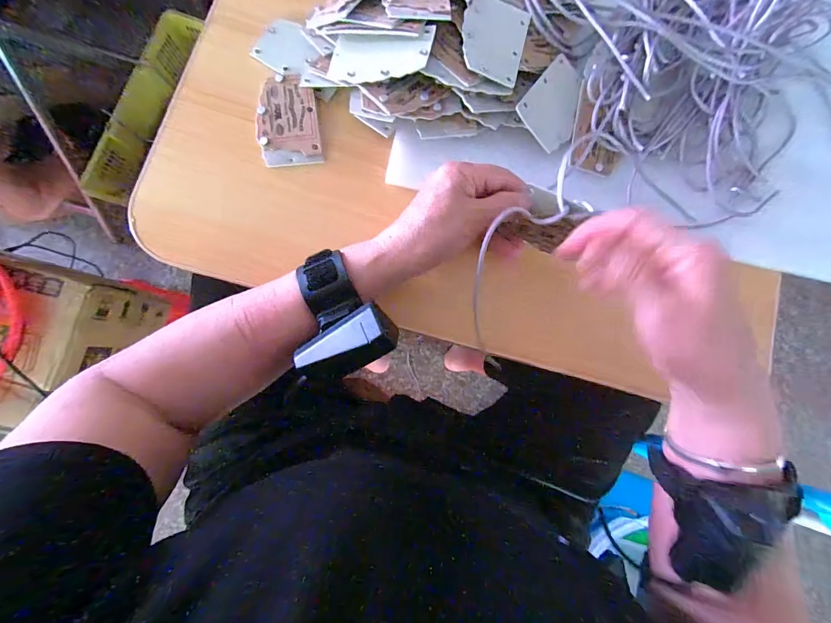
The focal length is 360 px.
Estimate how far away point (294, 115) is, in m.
0.320
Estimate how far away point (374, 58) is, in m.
0.291
